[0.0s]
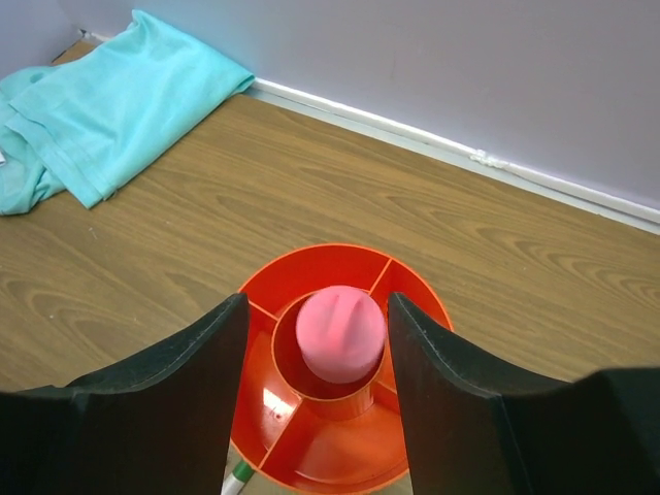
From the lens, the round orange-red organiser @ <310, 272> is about 29 cm away.
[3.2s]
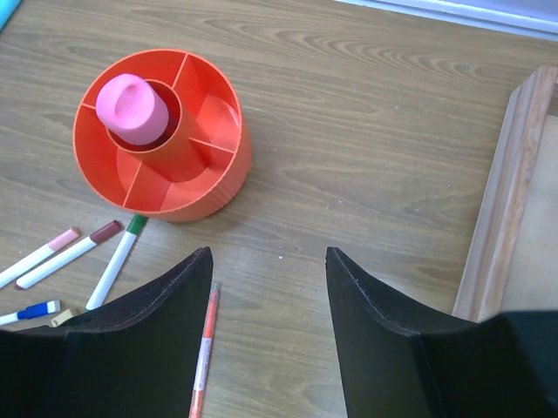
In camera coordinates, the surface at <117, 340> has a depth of 6 cm.
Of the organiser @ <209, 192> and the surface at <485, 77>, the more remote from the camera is the surface at <485, 77>.
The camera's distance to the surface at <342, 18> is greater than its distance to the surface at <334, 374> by 9 cm.
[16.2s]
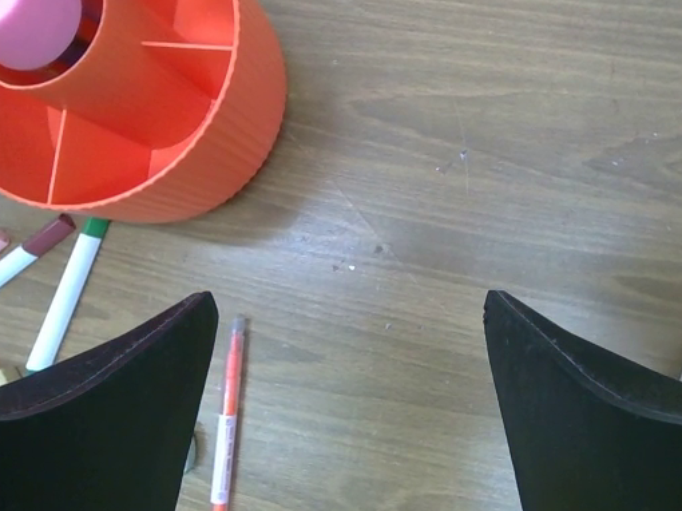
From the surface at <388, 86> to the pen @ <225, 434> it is 22 cm.
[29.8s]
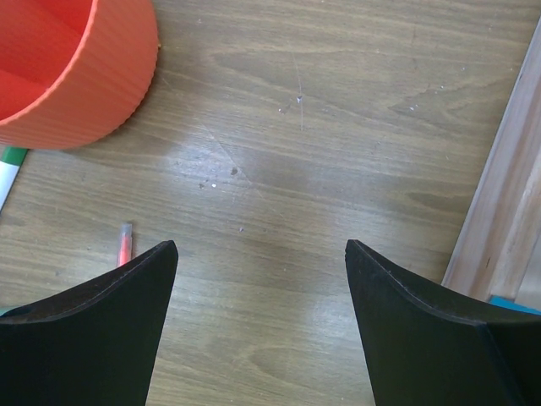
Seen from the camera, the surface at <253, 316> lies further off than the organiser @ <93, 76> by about 8 cm.
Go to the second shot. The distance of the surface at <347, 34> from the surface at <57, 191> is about 39 cm.
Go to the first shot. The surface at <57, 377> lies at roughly 34 cm from the camera.
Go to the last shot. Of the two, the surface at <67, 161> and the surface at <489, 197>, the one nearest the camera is the surface at <489, 197>.
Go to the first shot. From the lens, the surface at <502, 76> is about 36 cm away.
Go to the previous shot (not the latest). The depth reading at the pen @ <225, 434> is 30 cm.
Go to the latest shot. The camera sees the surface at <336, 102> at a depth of 24 cm.
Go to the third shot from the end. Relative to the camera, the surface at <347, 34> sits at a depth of 41 cm.
